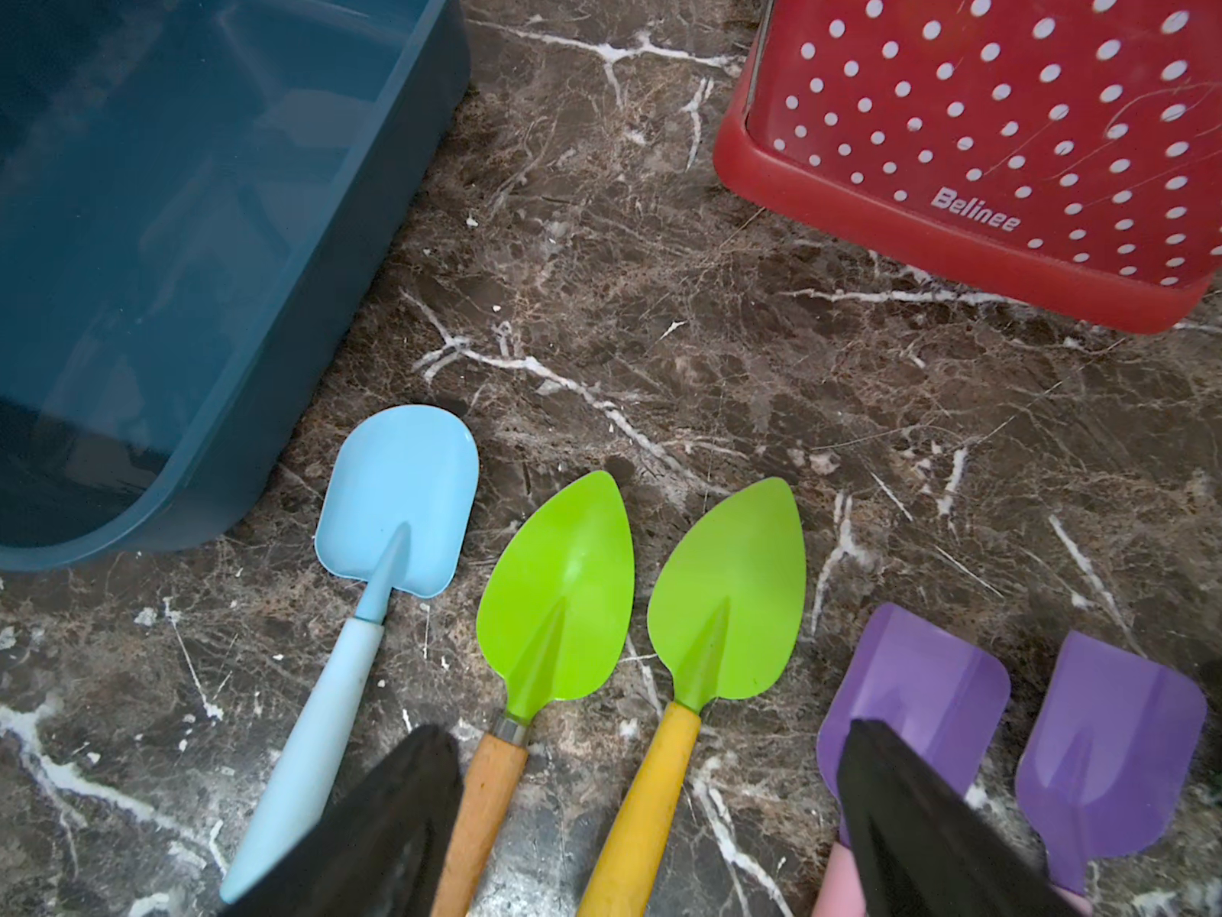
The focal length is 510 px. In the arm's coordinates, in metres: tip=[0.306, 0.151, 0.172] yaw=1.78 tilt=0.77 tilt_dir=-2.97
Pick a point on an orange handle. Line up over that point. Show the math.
Orange handle: pixel (557, 587)
Where the gripper would land: (639, 673)
Offset right in the picture ~ -0.041 m
Offset up in the picture ~ 0.037 m
Picture right, in the arm's axes = (cos(yaw), sin(yaw)) = (cos(1.78), sin(1.78)) = (-0.208, 0.978)
Picture up, in the arm's axes = (-sin(yaw), cos(yaw)) = (-0.978, -0.208)
Move = offset right * picture right + offset up * picture up = -0.041 * (-0.208, 0.978) + 0.037 * (-0.978, -0.208) = (-0.028, -0.048) m
Goal = tip + move = (0.306, 0.151) + (-0.028, -0.048) = (0.278, 0.103) m
Distance to move = sqrt((-0.028)**2 + (-0.048)**2) = 0.056 m
Lined up to begin with (within 0.02 m)? 0.056 >= 0.02, so no
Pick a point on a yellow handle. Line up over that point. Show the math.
Yellow handle: pixel (647, 818)
Where the gripper would land: (639, 673)
Offset right in the picture ~ 0.004 m
Offset up in the picture ~ -0.051 m
Picture right, in the arm's axes = (cos(yaw), sin(yaw)) = (cos(1.78), sin(1.78)) = (-0.208, 0.978)
Picture up, in the arm's axes = (-sin(yaw), cos(yaw)) = (-0.978, -0.208)
Move = offset right * picture right + offset up * picture up = 0.004 * (-0.208, 0.978) + (-0.051) * (-0.978, -0.208) = (0.049, 0.015) m
Goal = tip + move = (0.306, 0.151) + (0.049, 0.015) = (0.355, 0.166) m
Distance to move = sqrt(0.049**2 + 0.015**2) = 0.051 m
Lined up to begin with (within 0.02 m)? 0.051 >= 0.02, so no
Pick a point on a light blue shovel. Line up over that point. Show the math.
Light blue shovel: pixel (396, 501)
Where the gripper would land: (639, 673)
Offset right in the picture ~ -0.126 m
Offset up in the picture ~ 0.077 m
Picture right, in the arm's axes = (cos(yaw), sin(yaw)) = (cos(1.78), sin(1.78)) = (-0.208, 0.978)
Picture up, in the arm's axes = (-sin(yaw), cos(yaw)) = (-0.978, -0.208)
Move = offset right * picture right + offset up * picture up = -0.126 * (-0.208, 0.978) + 0.077 * (-0.978, -0.208) = (-0.049, -0.139) m
Goal = tip + move = (0.306, 0.151) + (-0.049, -0.139) = (0.257, 0.012) m
Distance to move = sqrt((-0.049)**2 + (-0.139)**2) = 0.147 m
Lined up to begin with (within 0.02 m)? 0.147 >= 0.02, so no
